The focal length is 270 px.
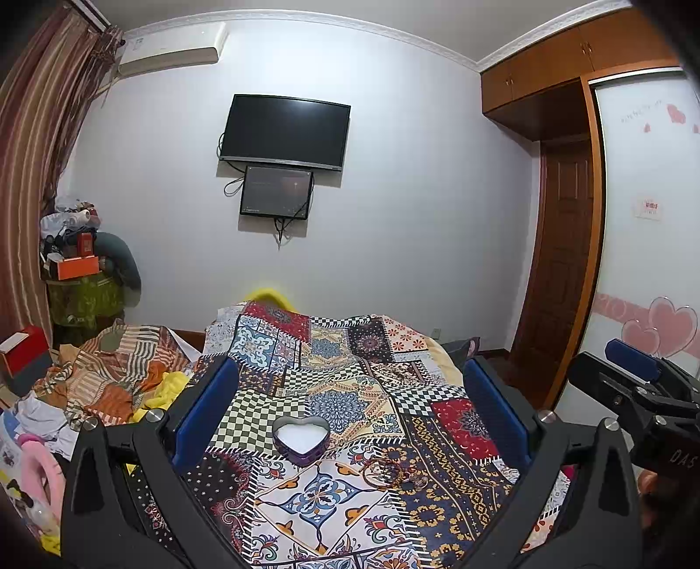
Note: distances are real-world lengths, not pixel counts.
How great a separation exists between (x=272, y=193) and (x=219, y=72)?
39.43 inches

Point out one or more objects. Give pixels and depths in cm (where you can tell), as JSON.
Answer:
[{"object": "cluttered stand", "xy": [78, 288]}, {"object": "wooden door", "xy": [556, 262], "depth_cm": 168.1}, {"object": "TV", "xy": [285, 131], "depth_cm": 136.7}, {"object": "patterned bedspread", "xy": [350, 385], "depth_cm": 59.7}, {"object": "purple heart-shaped tin", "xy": [301, 439], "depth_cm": 39.7}]

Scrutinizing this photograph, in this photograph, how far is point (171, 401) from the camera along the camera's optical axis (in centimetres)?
46.4

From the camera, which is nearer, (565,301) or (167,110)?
(167,110)

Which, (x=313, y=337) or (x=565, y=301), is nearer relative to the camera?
(x=313, y=337)

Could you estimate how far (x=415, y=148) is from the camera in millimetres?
1628

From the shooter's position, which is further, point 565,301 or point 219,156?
point 565,301

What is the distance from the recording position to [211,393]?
0.285 ft

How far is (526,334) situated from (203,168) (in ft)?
9.00

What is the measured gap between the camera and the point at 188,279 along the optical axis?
147.0 centimetres

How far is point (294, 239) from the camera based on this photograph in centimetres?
158.6

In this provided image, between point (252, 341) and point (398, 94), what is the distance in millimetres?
1775

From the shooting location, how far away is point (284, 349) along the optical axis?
0.77 metres

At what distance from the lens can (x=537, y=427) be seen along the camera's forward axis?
61mm

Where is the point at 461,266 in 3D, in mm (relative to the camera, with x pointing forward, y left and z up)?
(1895, -827, 116)

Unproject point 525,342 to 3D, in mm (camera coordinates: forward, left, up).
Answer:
(1935, -1516, -523)

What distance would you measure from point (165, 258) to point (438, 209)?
1851 mm

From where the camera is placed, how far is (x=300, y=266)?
163.1 centimetres
